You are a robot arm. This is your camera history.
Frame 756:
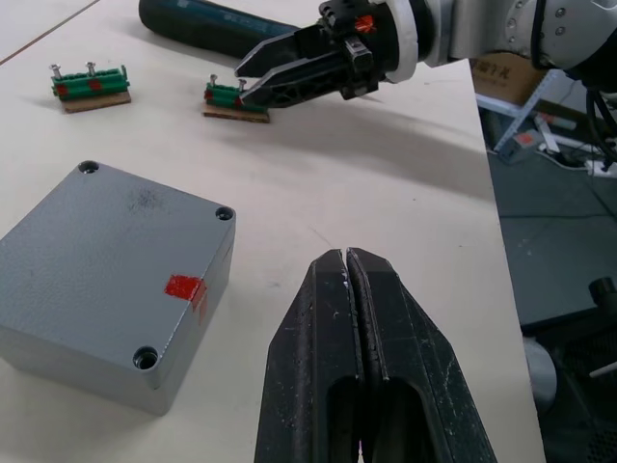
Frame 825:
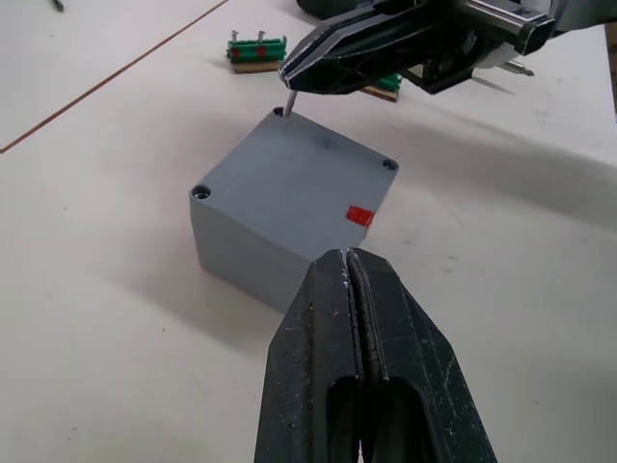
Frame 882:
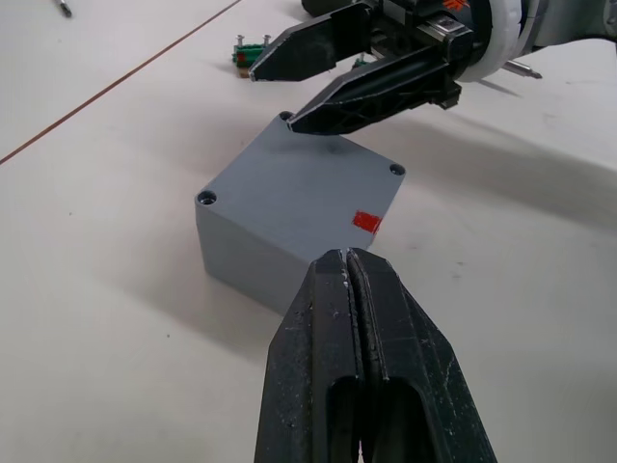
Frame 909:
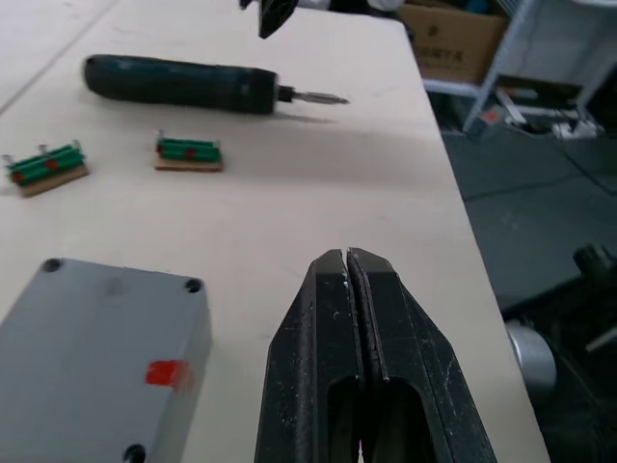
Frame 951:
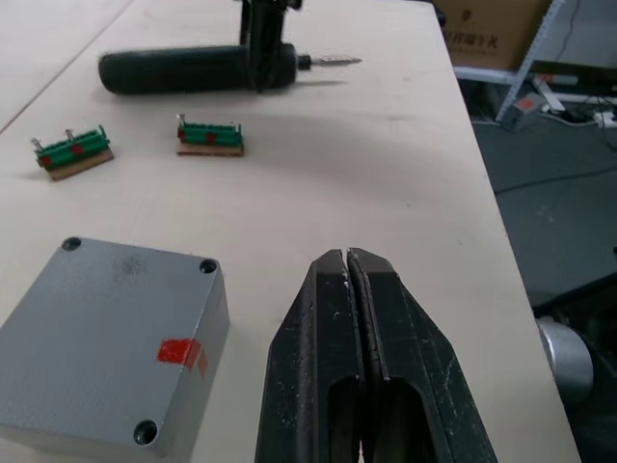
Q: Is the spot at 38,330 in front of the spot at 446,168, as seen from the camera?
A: yes
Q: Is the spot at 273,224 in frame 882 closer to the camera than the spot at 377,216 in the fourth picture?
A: yes
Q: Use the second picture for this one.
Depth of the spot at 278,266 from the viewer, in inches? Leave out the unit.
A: 6
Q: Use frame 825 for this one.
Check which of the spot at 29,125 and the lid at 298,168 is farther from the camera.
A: spot at 29,125
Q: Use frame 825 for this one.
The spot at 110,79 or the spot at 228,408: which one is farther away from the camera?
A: spot at 110,79
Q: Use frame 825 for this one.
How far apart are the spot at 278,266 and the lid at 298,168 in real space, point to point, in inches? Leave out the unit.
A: 2
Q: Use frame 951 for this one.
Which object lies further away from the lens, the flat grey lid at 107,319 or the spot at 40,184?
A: spot at 40,184
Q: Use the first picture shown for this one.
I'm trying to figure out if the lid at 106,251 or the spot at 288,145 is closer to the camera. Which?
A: lid at 106,251
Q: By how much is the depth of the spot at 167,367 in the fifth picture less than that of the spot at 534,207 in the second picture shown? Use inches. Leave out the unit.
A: 5
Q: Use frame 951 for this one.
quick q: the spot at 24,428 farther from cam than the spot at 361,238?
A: no
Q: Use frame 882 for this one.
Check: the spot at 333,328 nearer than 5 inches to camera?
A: yes
